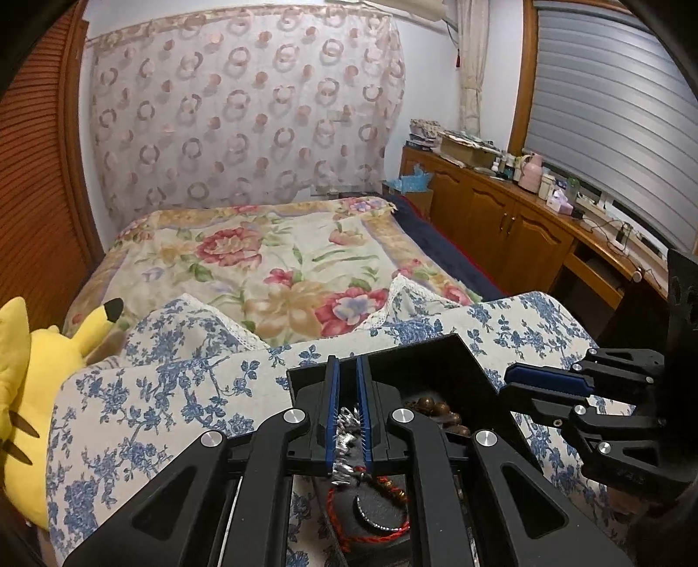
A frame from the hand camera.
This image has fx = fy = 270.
Q1. how far away is the spot at (284, 251) from the camera in this shot
A1. 909 millimeters

Q2. The cluttered wooden cabinet at (501, 209) vs the beads at (438, 409), which is nearer the lens?
A2. The beads

Q3. does the spot at (473, 313) exceed 200 millimeters in distance from the camera
Answer yes or no.
A3. Yes

Q4. Is the spot at (481, 315) further away from the camera than the flowered blanket at (283, 261)? Answer yes or no.
A4. No

Q5. Work out how far the spot at (429, 361) is from the camera's viewpoint.
A5. 193 millimeters

Q6. Tell me how far into the scene the spot at (566, 319) sits, measured from the camera.
A6. 304 millimeters

Q7. Distance of the spot at (249, 388) from camera < 310 millimeters? Answer yes or no.
A7. Yes

